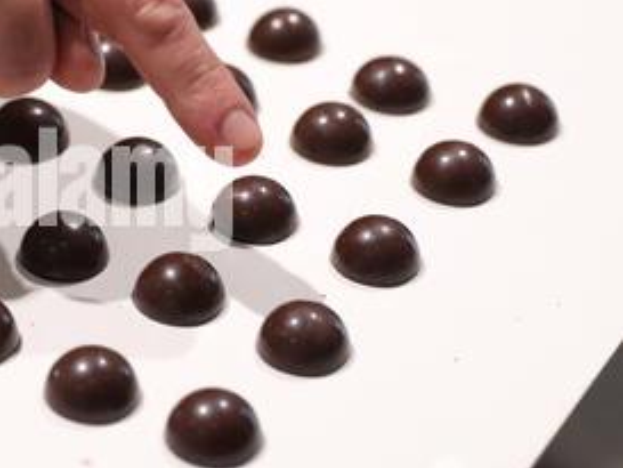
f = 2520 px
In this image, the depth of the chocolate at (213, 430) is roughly 76.8cm.
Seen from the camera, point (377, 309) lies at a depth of 84.0cm.
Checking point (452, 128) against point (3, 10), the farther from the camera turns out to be point (452, 128).
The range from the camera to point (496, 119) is 92.7cm.
